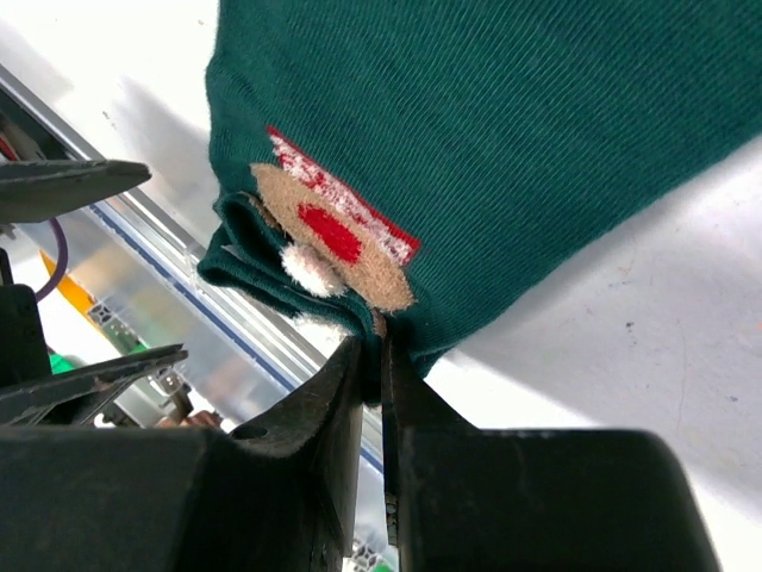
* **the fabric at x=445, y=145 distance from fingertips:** 8 cm.
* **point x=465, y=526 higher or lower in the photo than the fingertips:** Lower.
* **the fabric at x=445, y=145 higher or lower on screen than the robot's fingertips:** Higher.
